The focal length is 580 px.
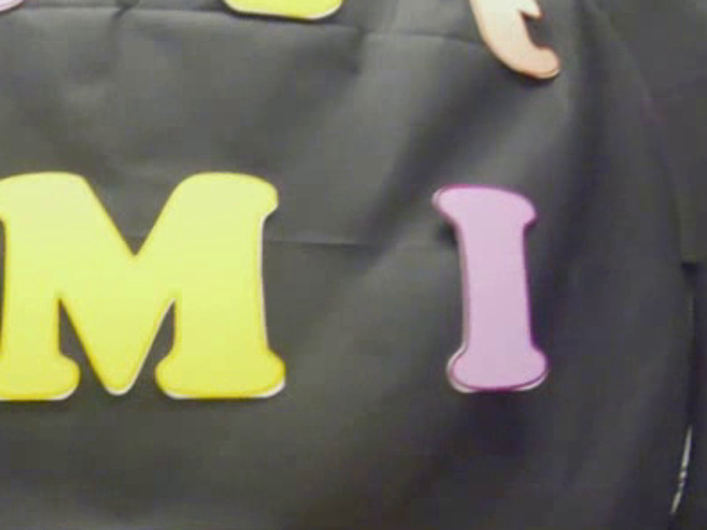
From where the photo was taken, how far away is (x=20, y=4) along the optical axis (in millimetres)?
627

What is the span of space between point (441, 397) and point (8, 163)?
618 mm

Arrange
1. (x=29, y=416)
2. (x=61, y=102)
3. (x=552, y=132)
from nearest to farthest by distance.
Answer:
(x=29, y=416) < (x=61, y=102) < (x=552, y=132)

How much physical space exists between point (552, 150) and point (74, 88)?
66.8 cm

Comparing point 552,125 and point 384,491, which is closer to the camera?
point 384,491

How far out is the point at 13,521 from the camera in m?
0.476

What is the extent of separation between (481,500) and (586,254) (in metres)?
0.430

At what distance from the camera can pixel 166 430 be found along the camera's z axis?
1.901ft

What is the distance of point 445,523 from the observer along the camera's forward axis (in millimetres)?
667

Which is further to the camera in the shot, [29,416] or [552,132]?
[552,132]

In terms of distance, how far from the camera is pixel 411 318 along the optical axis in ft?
2.327

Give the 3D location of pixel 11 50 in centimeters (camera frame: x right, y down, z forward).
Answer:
(-39.6, -35.7, 61.6)

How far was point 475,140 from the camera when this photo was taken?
0.797m

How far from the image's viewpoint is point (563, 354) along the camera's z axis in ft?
2.538

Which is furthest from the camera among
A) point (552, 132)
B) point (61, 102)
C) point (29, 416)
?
point (552, 132)

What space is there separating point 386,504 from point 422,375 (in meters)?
0.183

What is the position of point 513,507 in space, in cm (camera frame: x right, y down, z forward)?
(24.4, 34.8, 70.6)

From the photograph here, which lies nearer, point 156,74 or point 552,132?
point 156,74

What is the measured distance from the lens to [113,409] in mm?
565

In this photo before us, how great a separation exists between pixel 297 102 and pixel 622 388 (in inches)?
25.29

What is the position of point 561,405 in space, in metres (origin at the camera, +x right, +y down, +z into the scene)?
(0.307, 0.198, 0.758)

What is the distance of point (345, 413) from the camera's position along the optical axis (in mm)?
655

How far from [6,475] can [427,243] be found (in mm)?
600
